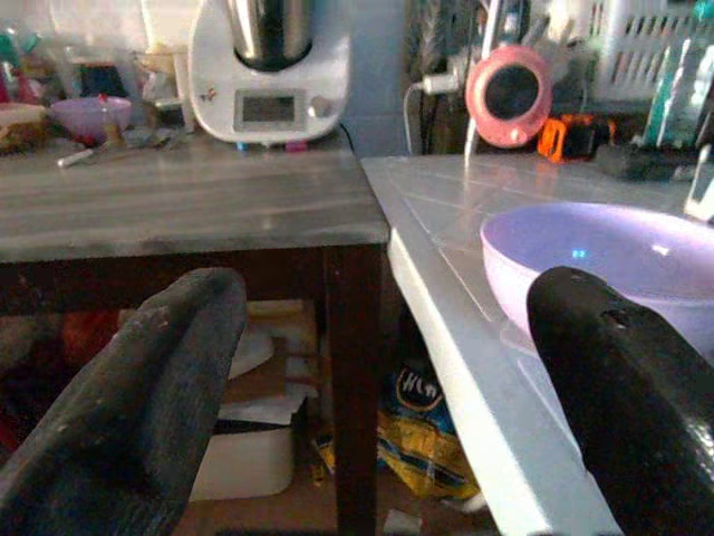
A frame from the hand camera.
what depth is the point at (635, 383) at
(Unit: cm) A rough figure will do. Leave out the unit. Answer: 6
What's the distance from my viewpoint to the point at (642, 258) (cm)? A rough figure will do. Leave out the unit. Answer: 27
In terms of distance from the camera, does the point at (372, 268) exceed the point at (51, 134)? Answer: no
